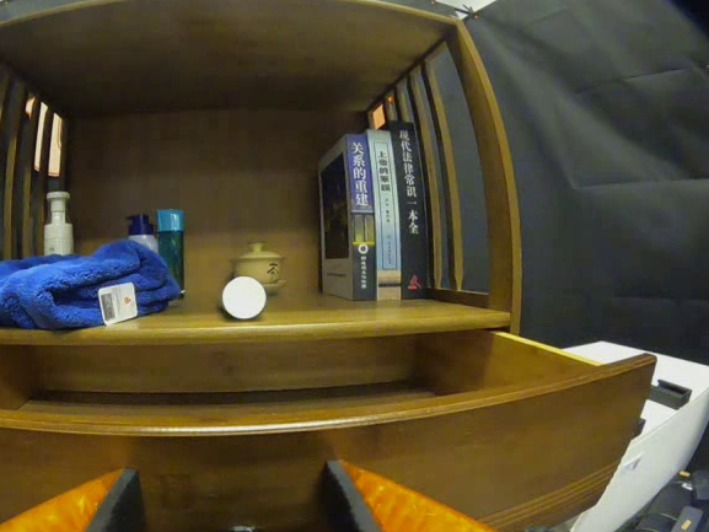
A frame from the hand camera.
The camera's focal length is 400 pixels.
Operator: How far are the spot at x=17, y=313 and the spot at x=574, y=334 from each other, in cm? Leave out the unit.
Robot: 153.6
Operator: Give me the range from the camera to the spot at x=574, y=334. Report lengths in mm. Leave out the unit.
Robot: 1297
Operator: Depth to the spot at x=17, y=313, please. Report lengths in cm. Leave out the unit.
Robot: 23.4
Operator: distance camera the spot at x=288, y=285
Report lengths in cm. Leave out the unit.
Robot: 69.6
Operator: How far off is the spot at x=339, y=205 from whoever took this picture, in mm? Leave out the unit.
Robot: 588
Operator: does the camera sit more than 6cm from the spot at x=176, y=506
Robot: yes
